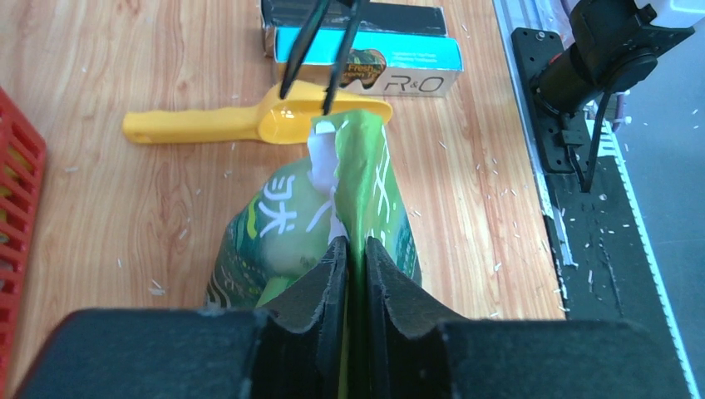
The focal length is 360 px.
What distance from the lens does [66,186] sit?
29.2 cm

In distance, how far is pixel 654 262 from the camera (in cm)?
39.6

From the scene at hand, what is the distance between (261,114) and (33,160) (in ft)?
0.559

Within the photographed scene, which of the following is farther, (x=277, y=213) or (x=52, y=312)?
(x=52, y=312)

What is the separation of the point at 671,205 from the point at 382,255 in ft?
1.570

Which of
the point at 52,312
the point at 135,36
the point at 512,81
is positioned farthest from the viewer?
the point at 512,81

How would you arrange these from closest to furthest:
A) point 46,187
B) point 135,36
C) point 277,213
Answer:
point 277,213
point 46,187
point 135,36

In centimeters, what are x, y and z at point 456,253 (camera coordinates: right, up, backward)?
(9.6, -4.9, -35.2)

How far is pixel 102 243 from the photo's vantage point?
0.285 m

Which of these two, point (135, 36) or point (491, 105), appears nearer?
point (135, 36)

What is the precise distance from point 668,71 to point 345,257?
62.3cm

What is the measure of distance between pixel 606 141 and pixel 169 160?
0.491m

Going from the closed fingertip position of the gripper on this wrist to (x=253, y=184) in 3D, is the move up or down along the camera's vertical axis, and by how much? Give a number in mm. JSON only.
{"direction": "up", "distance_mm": 35}

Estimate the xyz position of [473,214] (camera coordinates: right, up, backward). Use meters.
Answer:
(0.118, -0.012, -0.369)

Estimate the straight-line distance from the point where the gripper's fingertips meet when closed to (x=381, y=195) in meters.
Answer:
0.027

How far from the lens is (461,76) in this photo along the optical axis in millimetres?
425

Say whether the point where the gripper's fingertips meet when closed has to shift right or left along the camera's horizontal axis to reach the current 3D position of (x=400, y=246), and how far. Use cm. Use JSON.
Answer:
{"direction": "right", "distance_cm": 2.3}

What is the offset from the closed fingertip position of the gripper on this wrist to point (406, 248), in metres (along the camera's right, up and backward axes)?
(0.028, -0.008, -0.050)

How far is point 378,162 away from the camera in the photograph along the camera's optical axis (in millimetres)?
153

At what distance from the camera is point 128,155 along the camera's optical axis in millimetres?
311

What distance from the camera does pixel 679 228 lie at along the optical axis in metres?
0.419

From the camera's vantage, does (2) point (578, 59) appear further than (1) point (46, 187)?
Yes

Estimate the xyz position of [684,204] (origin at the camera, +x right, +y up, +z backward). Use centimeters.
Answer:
(39.7, -0.2, -43.2)

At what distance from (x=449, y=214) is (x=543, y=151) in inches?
5.71

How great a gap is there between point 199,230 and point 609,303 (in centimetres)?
40.8

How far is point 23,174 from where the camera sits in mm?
253

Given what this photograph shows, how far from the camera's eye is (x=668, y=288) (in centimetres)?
38.9
